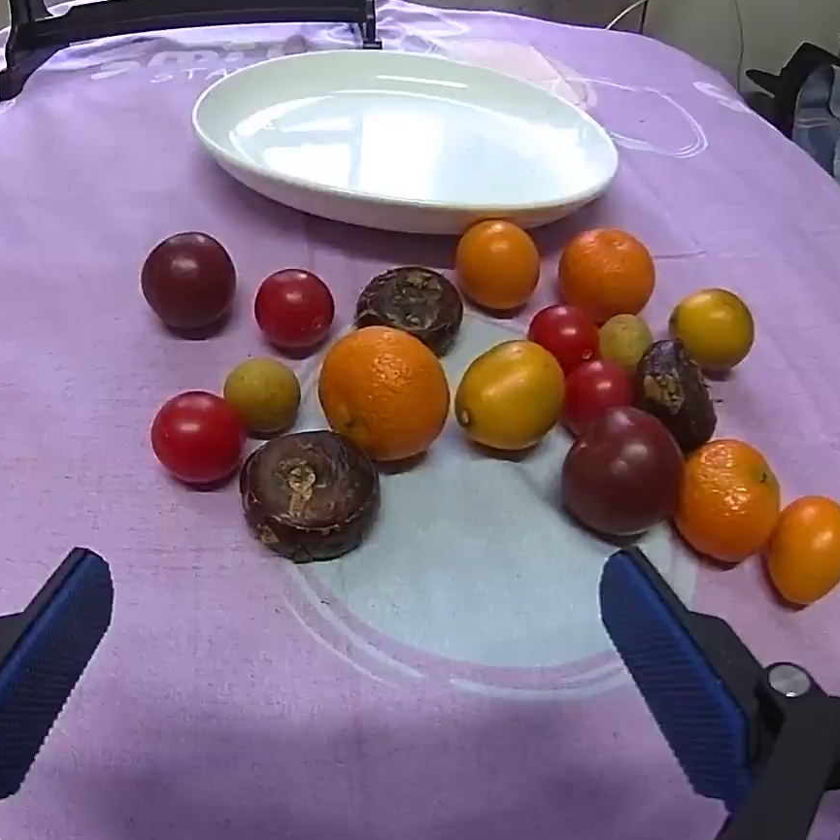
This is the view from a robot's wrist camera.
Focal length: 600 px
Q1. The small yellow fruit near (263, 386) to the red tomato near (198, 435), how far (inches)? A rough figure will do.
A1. 1 in

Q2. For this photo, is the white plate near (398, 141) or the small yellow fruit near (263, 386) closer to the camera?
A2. The small yellow fruit

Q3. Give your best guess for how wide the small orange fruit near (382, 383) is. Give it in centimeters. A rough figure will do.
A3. 4 cm

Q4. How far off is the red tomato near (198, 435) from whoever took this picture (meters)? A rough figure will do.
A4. 0.18 m

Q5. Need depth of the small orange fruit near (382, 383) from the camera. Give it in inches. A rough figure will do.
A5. 7 in

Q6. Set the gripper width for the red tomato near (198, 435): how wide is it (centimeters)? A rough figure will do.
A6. 3 cm

